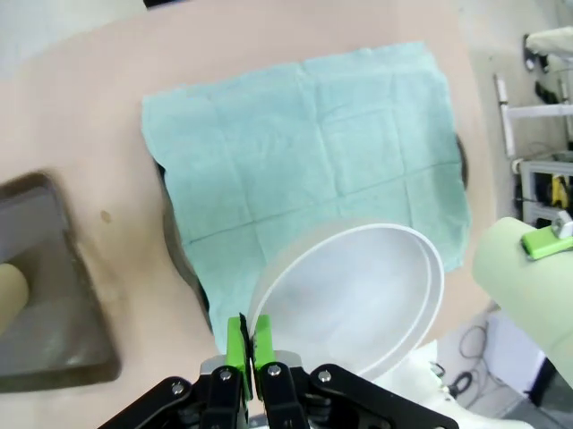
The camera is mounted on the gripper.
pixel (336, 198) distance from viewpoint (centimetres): 40.6
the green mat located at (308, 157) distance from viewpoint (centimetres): 38.9
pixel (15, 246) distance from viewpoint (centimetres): 32.2
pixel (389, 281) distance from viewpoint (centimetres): 17.4
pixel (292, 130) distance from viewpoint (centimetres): 37.6
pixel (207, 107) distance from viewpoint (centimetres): 33.6
